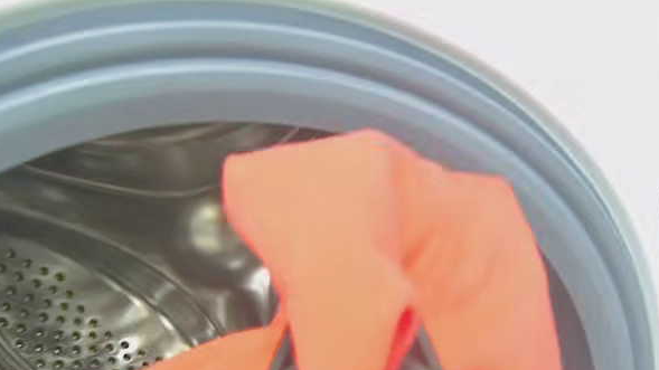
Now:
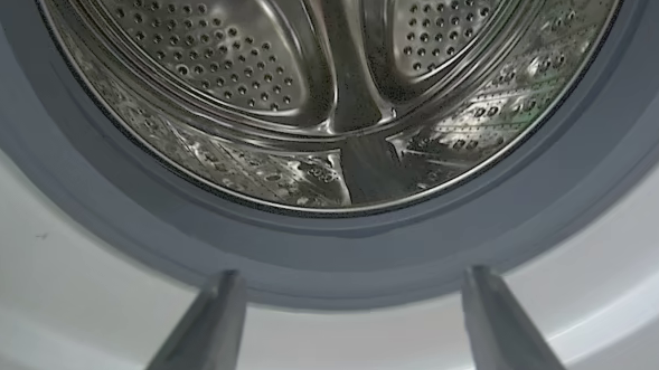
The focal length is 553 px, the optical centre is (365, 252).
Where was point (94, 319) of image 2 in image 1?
out of view
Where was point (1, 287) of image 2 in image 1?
out of view
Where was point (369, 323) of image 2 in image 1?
out of view
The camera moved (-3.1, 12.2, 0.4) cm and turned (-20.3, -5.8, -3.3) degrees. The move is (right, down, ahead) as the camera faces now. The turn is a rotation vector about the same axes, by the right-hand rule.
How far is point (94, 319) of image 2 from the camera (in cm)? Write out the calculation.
Match in image 1: out of view, so can't triangulate
Depth ~ 30.1 cm
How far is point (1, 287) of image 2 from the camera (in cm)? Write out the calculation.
Match in image 1: out of view, so can't triangulate
Depth ~ 27.9 cm
